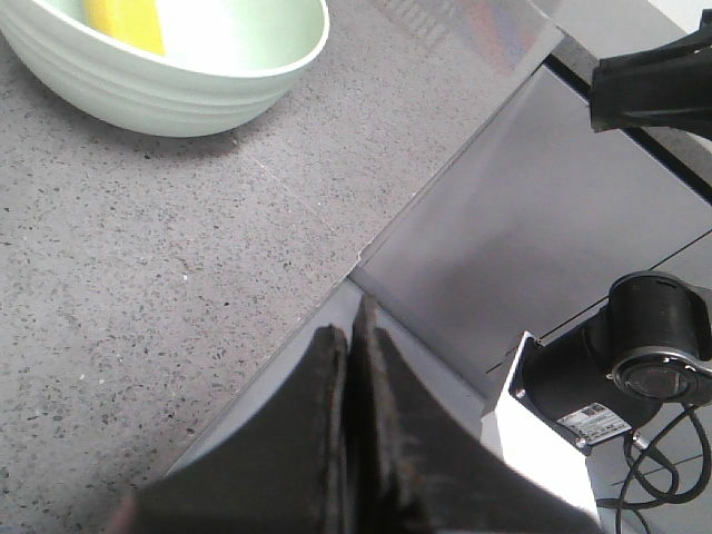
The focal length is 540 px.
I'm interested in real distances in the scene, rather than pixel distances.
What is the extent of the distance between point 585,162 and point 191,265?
0.83 meters

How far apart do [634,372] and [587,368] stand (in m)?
0.05

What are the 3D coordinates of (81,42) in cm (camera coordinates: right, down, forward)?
(-12.1, -8.8, 24.2)

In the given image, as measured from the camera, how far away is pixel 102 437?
0.24 m

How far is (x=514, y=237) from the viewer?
3.685 feet

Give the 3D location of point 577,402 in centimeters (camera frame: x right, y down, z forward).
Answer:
(19.2, 13.9, 47.7)

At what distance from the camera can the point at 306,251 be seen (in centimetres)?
35.5

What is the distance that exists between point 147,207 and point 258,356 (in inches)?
4.31

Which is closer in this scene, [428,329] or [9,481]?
[9,481]

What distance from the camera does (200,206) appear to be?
337 millimetres

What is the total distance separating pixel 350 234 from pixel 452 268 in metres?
0.89

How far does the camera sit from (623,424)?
1.550 ft

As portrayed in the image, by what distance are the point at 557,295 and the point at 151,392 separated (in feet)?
3.38

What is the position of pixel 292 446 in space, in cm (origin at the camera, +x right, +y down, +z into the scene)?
(-0.8, 2.6, 7.1)

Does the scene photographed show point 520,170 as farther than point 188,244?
Yes

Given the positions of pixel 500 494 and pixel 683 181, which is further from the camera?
pixel 683 181

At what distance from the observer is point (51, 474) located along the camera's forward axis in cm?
22.5

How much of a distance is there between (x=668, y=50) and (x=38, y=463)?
34.7cm

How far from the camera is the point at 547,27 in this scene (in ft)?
2.66

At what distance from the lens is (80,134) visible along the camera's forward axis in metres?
0.33

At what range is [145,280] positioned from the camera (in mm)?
292

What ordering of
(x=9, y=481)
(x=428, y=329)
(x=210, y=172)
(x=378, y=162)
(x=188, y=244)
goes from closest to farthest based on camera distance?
(x=9, y=481), (x=188, y=244), (x=210, y=172), (x=378, y=162), (x=428, y=329)

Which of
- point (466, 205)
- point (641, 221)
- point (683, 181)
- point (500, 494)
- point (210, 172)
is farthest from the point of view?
point (466, 205)
